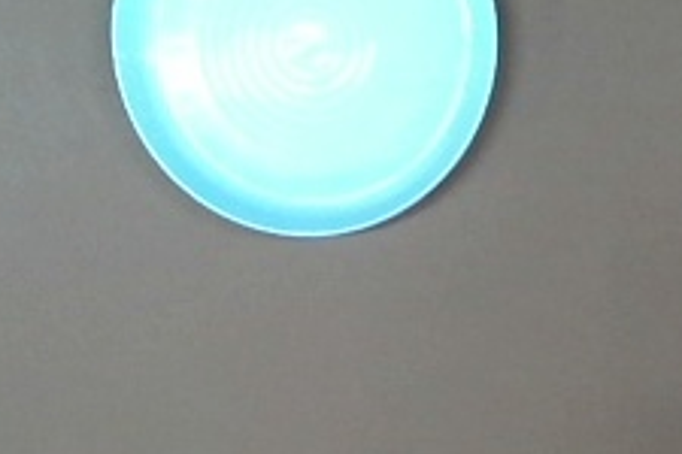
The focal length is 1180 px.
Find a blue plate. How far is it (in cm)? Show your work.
Position in the image: (307, 16)
Endpoints: (113, 36), (495, 36)
Size in the image = 495 - 113 = 382 px
Real size ≈ 18.4 cm
Distance from the camera = focal length × real size / size in the image = 1180 × 18.4 / 382 = 56.8 cm
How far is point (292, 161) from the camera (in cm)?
58.2
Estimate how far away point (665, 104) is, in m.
0.576
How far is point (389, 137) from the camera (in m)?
0.577
